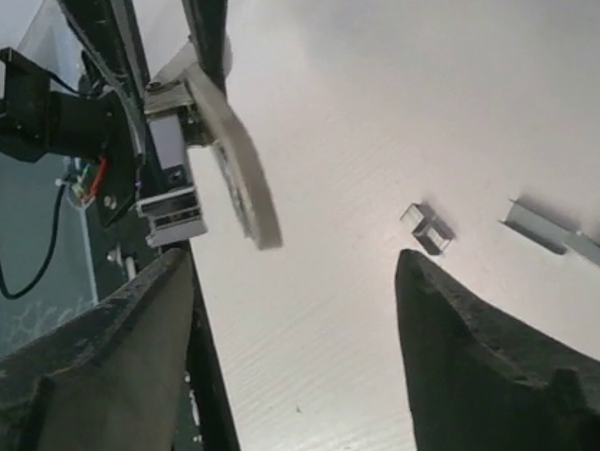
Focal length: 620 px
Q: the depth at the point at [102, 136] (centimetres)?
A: approx. 62.1 centimetres
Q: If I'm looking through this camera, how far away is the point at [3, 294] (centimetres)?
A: approx. 77.1 centimetres
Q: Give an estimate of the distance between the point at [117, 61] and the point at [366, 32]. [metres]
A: approx. 0.204 metres
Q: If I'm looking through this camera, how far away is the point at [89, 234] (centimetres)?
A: approx. 65.4 centimetres
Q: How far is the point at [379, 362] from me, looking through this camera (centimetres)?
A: approx. 37.1 centimetres
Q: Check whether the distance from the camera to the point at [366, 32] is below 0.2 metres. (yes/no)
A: no
